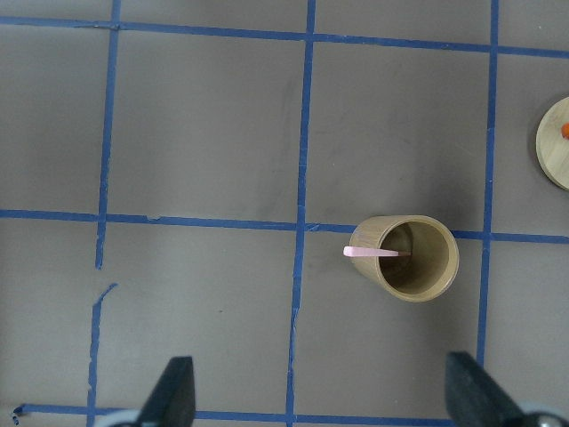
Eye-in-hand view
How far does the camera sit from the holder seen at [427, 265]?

Approximately 45.4 centimetres.

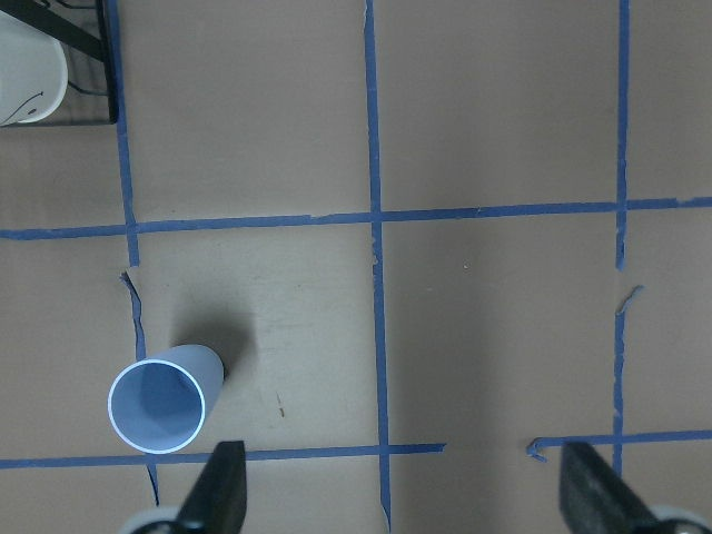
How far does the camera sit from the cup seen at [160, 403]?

Approximately 49.1 centimetres.

